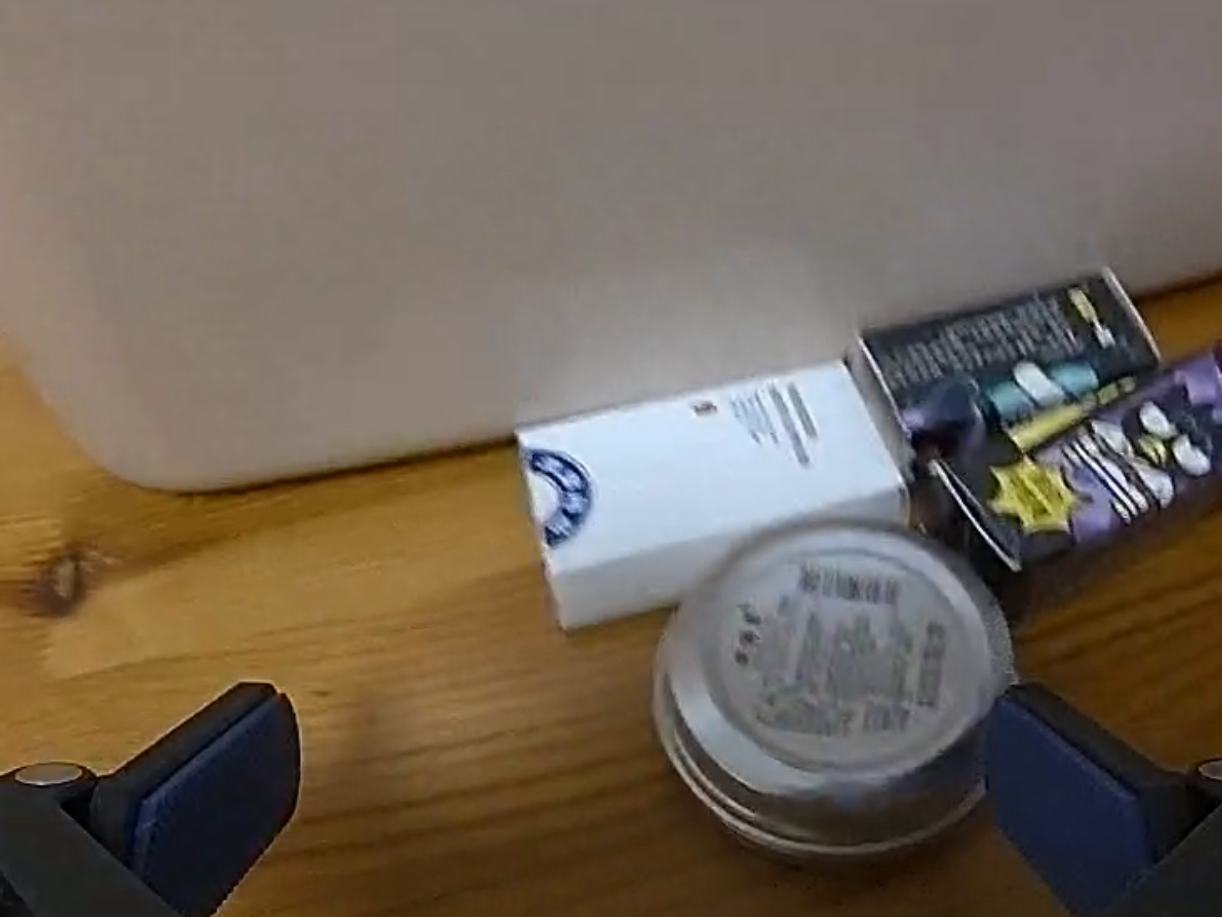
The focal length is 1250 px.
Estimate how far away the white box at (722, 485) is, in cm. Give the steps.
Actual size ≈ 6.0 cm
Edge pixels: (539, 532), (890, 444)
Apparent size = √((890 − 539)² + (532 − 444)²) = 362 px
Distance from the camera = focal length × actual size ÷ apparent size = 1250 × 6.0 ÷ 362 = 20.7 cm
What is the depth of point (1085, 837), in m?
0.113
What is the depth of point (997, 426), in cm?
20.0
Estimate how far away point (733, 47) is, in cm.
16.0
